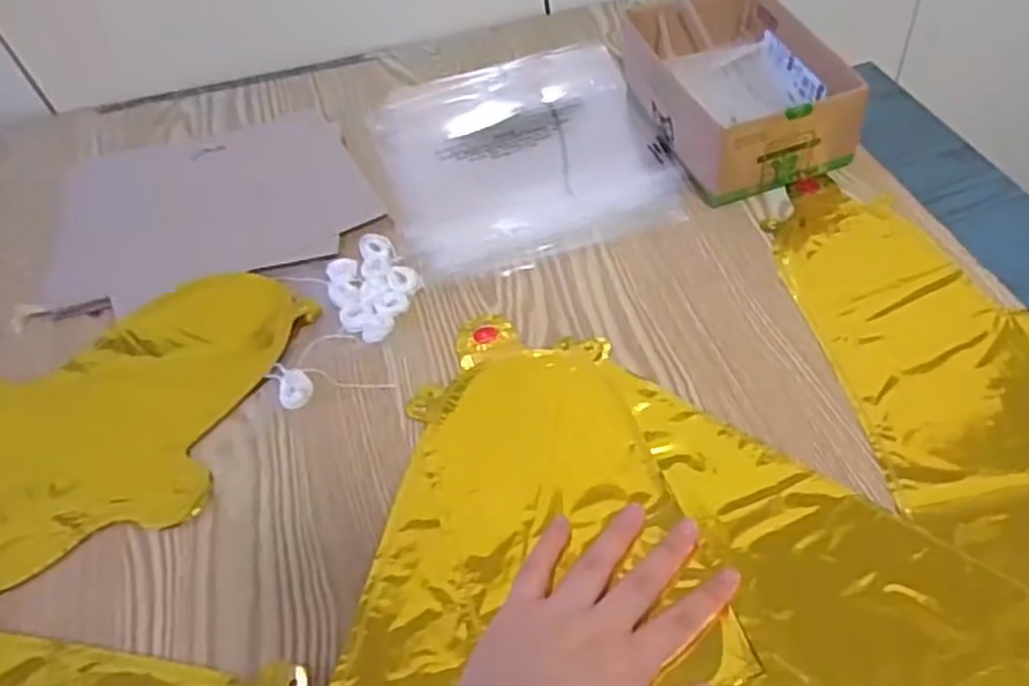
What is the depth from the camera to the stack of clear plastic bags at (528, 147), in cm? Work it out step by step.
Edge pixels: (389, 208), (652, 129)
Real size across the line of sight ≈ 22.9 cm
Apparent size = sqrt((652 - 389)^2 + (208 - 129)^2) = 275 px
Focal length ≈ 750 px
Depth = focal length * real size / apparent size = 750 * 22.9 / 275 = 62.5 cm
